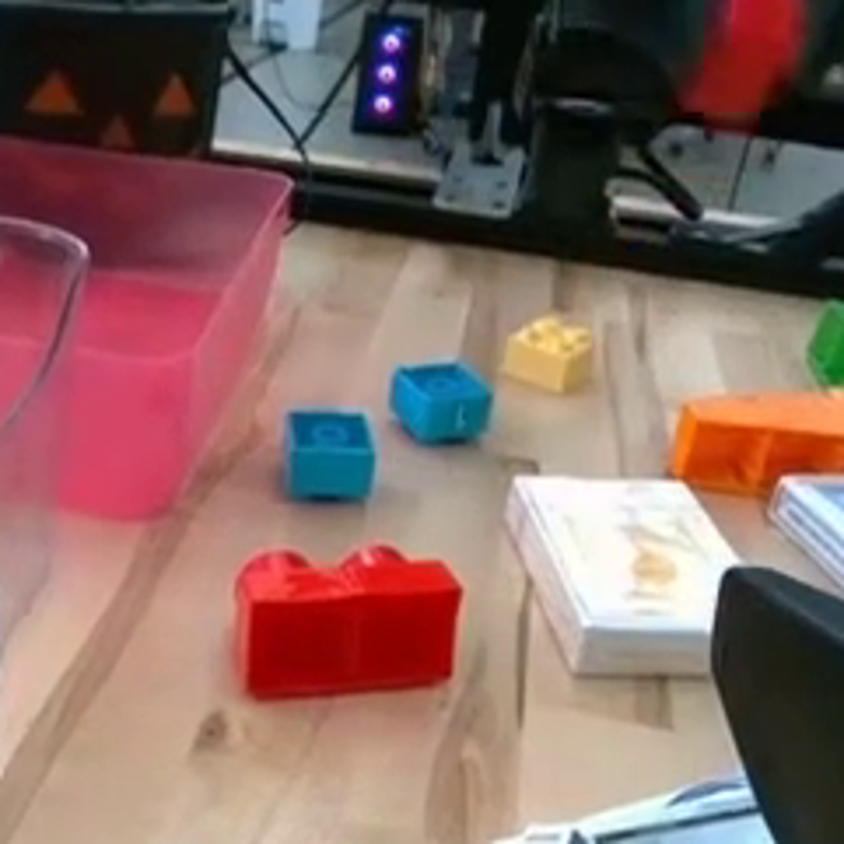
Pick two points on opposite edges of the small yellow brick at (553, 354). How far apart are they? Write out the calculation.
Actual size ≈ 4.3 cm
Edges: (505, 342), (593, 364)
Size in pixels = √((593 − 505)² + (364 − 342)²) = 91 px
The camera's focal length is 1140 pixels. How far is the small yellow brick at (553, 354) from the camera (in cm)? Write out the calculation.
Distance = focal length × actual size / size in pixels = 1140 × 4.3 / 91 = 53.9 cm
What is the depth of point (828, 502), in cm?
42.4
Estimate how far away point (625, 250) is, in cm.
71.1
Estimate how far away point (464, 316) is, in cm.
61.5
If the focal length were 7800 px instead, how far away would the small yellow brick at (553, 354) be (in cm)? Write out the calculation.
Distance = focal length × actual size / size in pixels = 7800 × 4.3 / 91 = 368.6 cm
